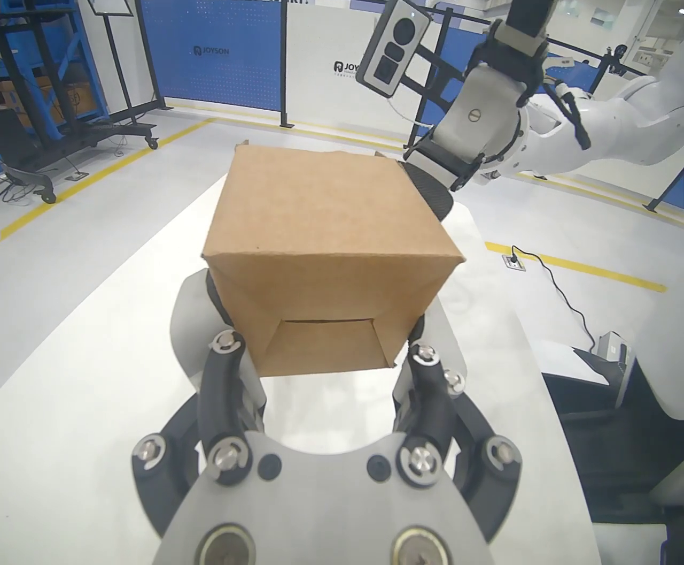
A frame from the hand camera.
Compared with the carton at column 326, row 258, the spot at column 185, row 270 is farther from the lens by 286 millimetres.
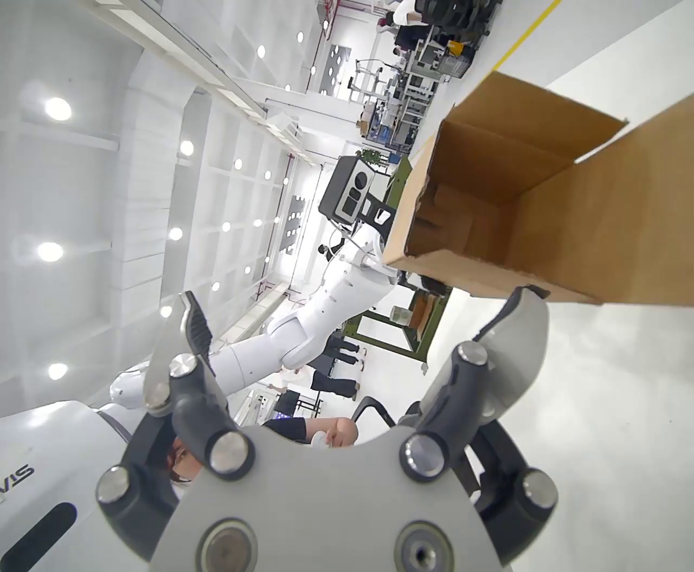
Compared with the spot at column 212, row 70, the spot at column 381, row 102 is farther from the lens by 652 millimetres.
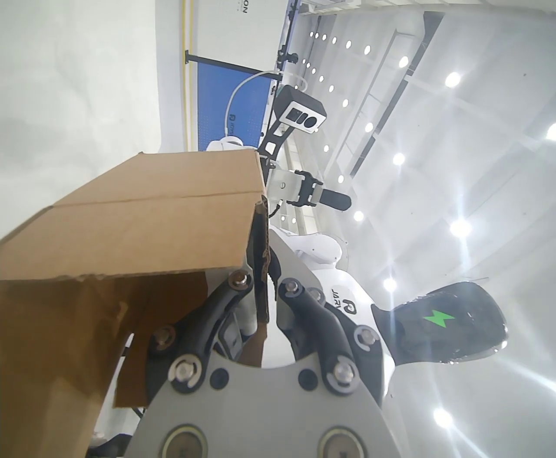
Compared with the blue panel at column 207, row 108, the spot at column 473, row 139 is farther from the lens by 649 millimetres.
